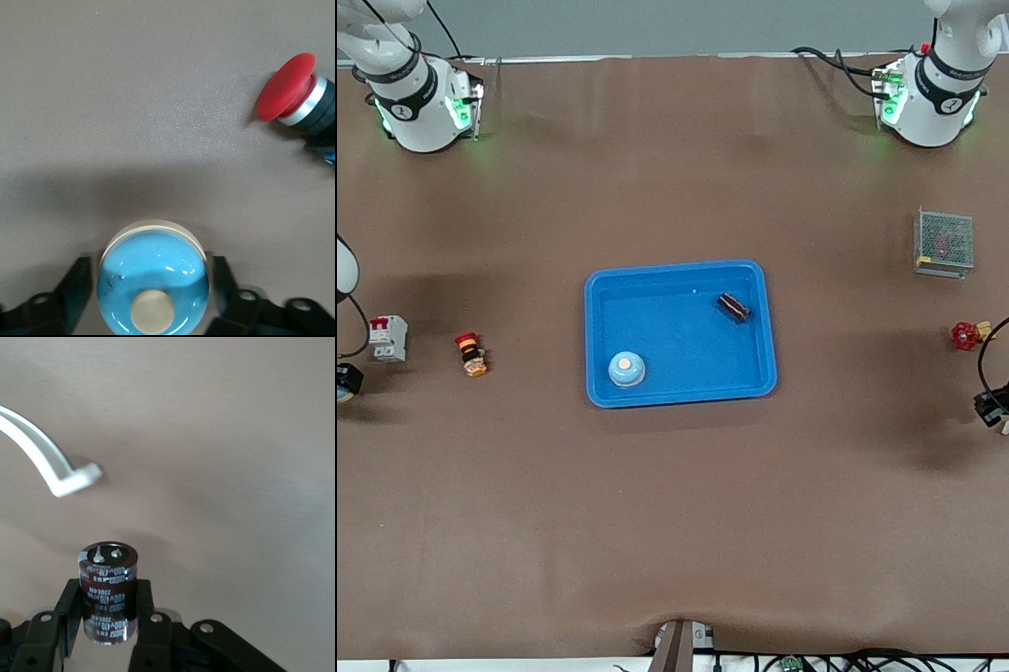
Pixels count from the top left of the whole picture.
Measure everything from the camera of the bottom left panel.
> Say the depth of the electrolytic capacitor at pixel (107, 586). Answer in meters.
0.135 m
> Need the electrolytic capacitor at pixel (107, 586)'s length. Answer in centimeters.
5.2 cm
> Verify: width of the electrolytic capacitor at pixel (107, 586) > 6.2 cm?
no
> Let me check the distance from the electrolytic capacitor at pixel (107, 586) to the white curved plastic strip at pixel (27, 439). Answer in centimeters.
9.5 cm
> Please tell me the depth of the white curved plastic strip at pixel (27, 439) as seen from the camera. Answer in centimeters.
16.7 cm
